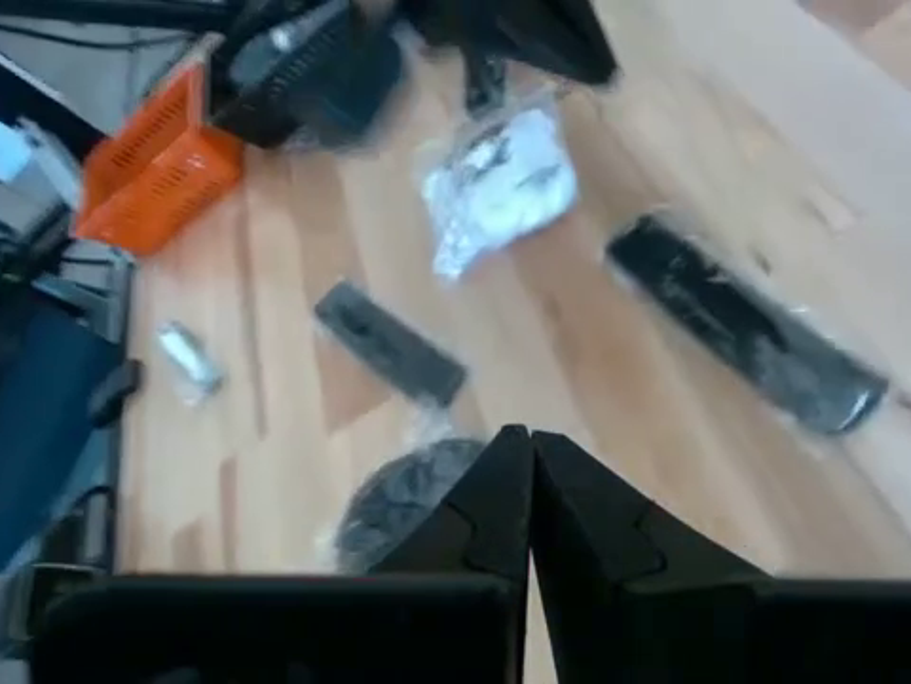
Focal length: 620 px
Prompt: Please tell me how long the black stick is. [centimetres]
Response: 12.8 cm

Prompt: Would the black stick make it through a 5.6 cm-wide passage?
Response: yep

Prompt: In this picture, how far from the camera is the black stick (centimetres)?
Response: 24.1 cm

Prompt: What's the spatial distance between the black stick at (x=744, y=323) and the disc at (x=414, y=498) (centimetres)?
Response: 15.9 cm

